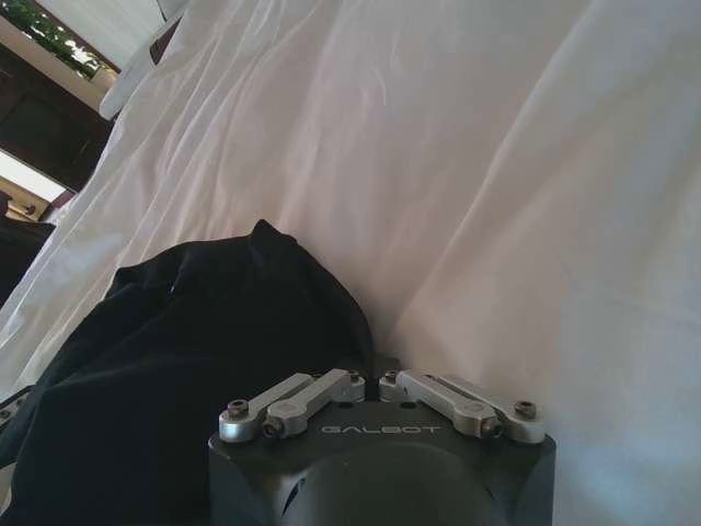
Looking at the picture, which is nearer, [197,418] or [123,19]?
[197,418]

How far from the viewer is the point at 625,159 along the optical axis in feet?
0.52

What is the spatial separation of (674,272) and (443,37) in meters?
0.20

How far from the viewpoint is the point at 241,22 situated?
23.19 inches

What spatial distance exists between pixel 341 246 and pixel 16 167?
491.4 centimetres

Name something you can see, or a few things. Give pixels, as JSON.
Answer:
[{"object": "shirt", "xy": [187, 340]}]

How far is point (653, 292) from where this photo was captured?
13.2 centimetres

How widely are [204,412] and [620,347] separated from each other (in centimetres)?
18.2

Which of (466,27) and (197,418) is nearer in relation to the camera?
(197,418)

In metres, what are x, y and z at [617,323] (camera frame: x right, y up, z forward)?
(0.086, -0.018, 0.135)

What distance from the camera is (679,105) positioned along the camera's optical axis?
0.15m

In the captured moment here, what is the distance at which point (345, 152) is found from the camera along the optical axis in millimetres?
271

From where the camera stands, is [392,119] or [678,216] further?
[392,119]

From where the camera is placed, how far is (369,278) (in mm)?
212

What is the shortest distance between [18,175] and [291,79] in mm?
4884

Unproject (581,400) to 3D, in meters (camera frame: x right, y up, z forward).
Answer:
(0.073, -0.042, 0.132)

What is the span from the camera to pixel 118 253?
0.50m

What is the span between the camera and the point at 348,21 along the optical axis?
0.36m
